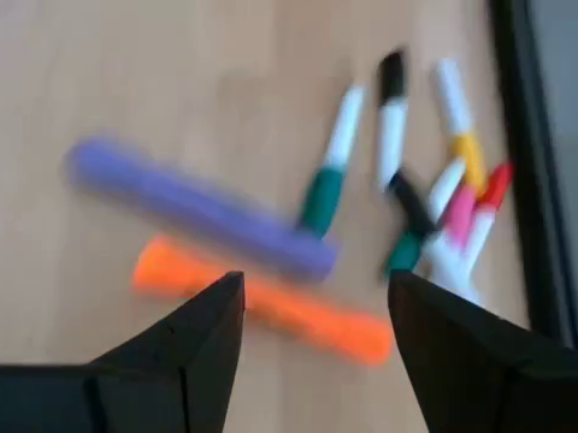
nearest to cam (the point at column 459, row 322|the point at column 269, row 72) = The point at column 459, row 322
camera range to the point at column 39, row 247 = 0.144 metres
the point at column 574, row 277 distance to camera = 0.233 metres
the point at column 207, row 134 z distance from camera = 0.180 metres
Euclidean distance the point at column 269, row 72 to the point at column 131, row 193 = 0.093 metres
